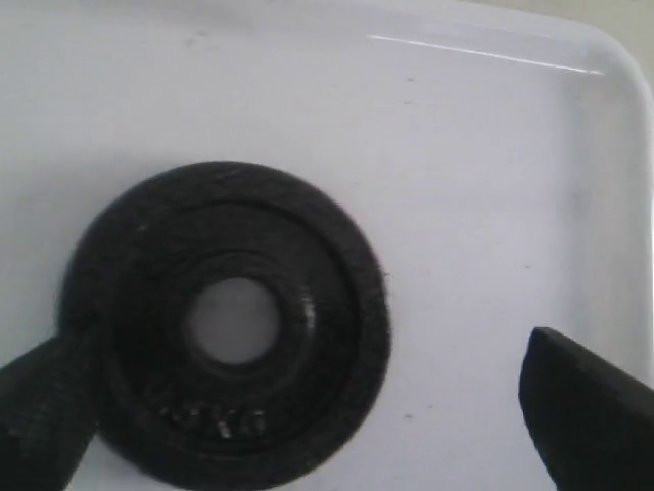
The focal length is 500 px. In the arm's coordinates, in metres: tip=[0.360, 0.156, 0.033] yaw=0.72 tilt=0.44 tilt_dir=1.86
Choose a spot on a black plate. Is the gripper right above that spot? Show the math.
Black plate: at (226, 327)
Where the gripper would land: (306, 338)
Error right in the image ~ -0.022 m
Error up in the image ~ 0.002 m
Image right, in the arm's axes = (cos(yaw), sin(yaw)) = (cos(0.72), sin(0.72)) = (0.752, 0.659)
Image up, in the arm's axes = (-sin(yaw), cos(yaw)) = (-0.659, 0.752)
Move = error right * image right + error up * image up = -0.022 * (0.752, 0.659) + 0.002 * (-0.659, 0.752) = (-0.018, -0.013) m
Goal = tip + move = (0.360, 0.156) + (-0.018, -0.013) = (0.342, 0.143) m
Length of the move = sqrt((-0.018)**2 + (-0.013)**2) = 0.022 m
Lined up (within 0.02 m)? 0.022 >= 0.02, so no
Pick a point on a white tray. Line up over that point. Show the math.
White tray: at (460, 153)
Where the gripper would land: (306, 338)
Error right in the image ~ 0.054 m
Error up in the image ~ 0.058 m
Image right, in the arm's axes = (cos(yaw), sin(yaw)) = (cos(0.72), sin(0.72)) = (0.752, 0.659)
Image up, in the arm's axes = (-sin(yaw), cos(yaw)) = (-0.659, 0.752)
Move = error right * image right + error up * image up = 0.054 * (0.752, 0.659) + 0.058 * (-0.659, 0.752) = (0.002, 0.079) m
Goal = tip + move = (0.360, 0.156) + (0.002, 0.079) = (0.362, 0.235) m
Length of the move = sqrt(0.002**2 + 0.079**2) = 0.079 m
Lined up already (within 0.02 m)? 0.079 >= 0.02, so no
